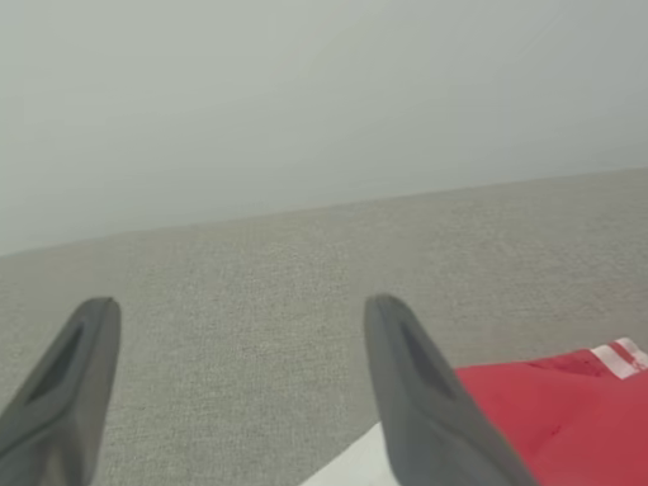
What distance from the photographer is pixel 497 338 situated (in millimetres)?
316

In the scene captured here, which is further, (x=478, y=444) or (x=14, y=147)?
(x=14, y=147)

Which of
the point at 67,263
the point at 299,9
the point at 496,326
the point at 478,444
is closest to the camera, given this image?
the point at 478,444

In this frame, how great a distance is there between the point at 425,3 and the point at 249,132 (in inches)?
8.11

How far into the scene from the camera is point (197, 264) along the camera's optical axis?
1.400 feet

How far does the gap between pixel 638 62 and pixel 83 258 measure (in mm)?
547

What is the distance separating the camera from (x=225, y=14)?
58.4 cm

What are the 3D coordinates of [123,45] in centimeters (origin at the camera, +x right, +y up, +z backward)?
(-19.4, 19.1, -58.9)

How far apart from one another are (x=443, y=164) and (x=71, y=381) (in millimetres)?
613

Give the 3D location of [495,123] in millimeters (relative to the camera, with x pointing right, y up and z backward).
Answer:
(170, 119, -648)

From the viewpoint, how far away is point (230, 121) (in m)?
0.630

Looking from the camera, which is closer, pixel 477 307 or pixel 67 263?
pixel 477 307

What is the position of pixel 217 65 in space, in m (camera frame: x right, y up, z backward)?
(-0.105, 0.173, -0.604)

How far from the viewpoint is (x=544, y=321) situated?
12.76 inches

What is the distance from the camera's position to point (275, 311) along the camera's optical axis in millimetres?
359

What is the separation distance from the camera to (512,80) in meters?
0.630

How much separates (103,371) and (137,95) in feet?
1.877

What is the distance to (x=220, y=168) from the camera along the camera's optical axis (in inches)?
25.62

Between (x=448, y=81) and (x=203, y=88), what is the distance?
9.45 inches

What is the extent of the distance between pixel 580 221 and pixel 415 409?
37.3 cm

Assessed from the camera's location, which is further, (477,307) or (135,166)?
(135,166)

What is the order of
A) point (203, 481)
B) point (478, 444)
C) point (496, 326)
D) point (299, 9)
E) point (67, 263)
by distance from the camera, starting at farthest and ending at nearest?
point (299, 9), point (67, 263), point (496, 326), point (203, 481), point (478, 444)

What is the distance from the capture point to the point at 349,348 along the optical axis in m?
0.321
